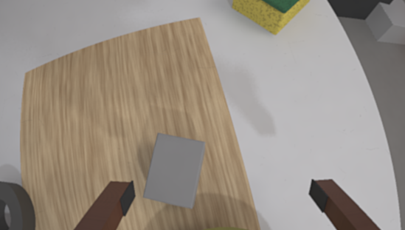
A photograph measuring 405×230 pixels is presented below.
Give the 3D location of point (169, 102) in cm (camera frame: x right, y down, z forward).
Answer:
(-2.7, -1.1, 18.5)

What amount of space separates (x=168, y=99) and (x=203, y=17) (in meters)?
0.10

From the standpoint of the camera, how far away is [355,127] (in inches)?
7.01

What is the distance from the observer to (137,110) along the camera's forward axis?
0.600ft

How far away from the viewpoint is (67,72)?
0.650 feet

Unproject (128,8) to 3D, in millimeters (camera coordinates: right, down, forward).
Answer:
(-83, -121, 226)

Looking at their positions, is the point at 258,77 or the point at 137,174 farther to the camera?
the point at 258,77

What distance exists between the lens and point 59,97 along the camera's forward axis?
7.45 inches

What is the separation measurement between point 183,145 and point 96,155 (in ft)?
0.27

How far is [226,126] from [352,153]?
11.8cm

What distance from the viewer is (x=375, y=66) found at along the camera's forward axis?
1139mm

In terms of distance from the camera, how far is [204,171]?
166 mm

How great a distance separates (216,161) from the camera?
168 millimetres

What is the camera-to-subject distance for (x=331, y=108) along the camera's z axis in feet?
0.60

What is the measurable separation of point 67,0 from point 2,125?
17.7 centimetres
